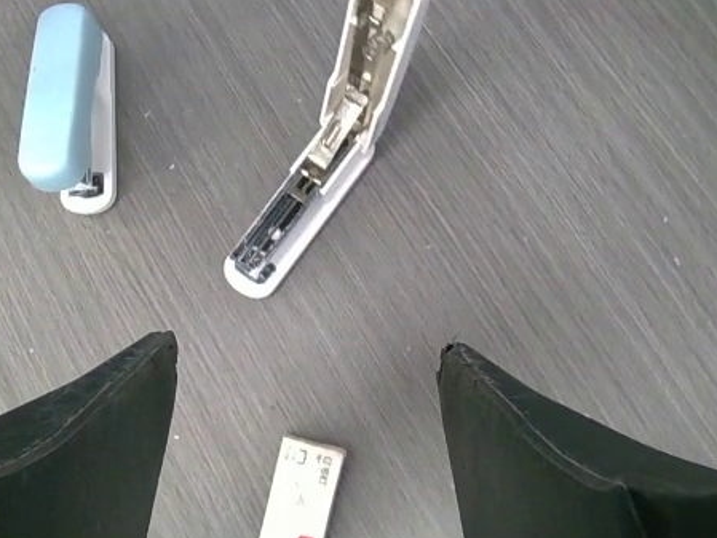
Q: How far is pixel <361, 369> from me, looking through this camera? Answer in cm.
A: 31.7
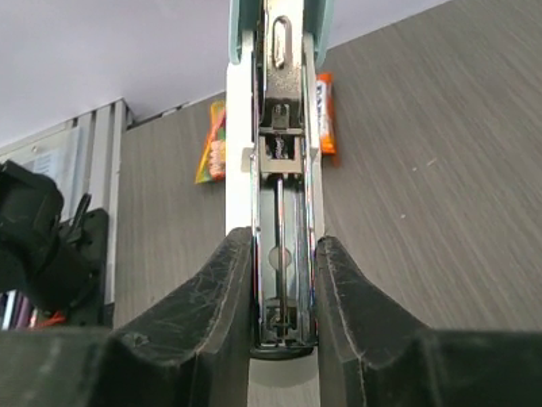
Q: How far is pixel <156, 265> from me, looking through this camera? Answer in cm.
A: 53.3
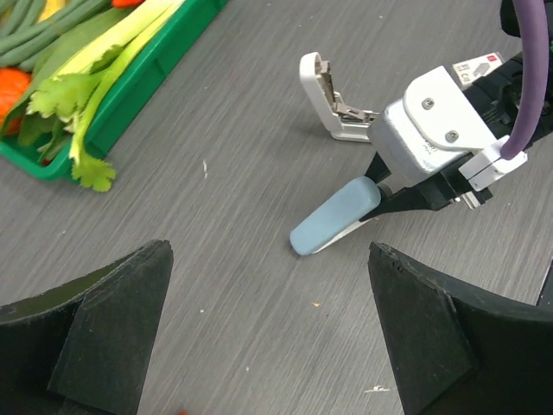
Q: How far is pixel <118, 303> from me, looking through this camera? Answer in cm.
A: 9.9
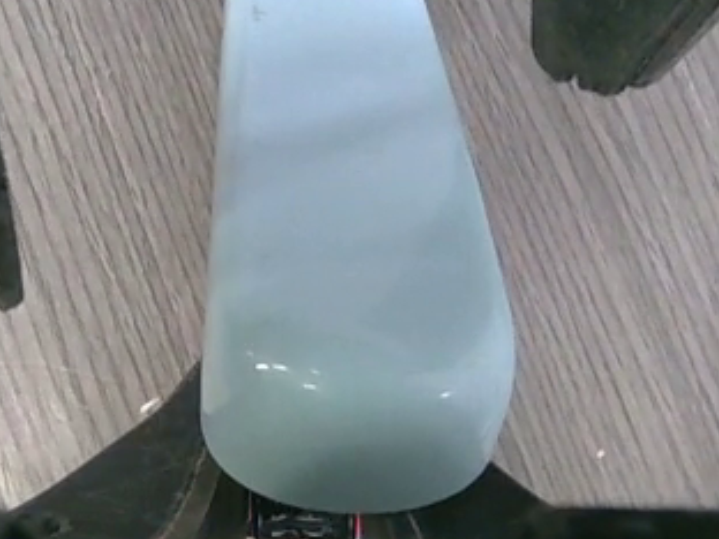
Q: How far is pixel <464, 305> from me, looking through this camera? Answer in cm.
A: 8.3
